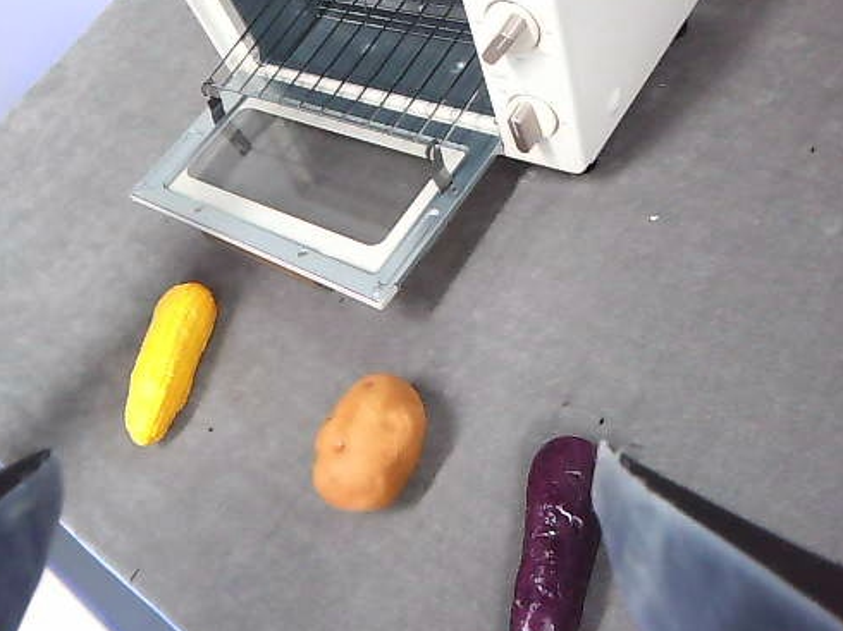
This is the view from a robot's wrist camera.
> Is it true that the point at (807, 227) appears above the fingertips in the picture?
Yes
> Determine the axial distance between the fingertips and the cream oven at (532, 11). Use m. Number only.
0.359
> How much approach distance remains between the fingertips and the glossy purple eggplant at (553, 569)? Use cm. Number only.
21.9
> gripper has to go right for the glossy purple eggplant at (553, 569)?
Yes
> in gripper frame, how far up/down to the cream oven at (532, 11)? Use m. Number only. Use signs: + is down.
-0.076
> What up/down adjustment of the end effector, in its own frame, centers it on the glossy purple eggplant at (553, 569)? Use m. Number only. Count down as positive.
0.200
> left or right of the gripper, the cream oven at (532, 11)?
right
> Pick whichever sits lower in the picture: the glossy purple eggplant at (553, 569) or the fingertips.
The glossy purple eggplant at (553, 569)
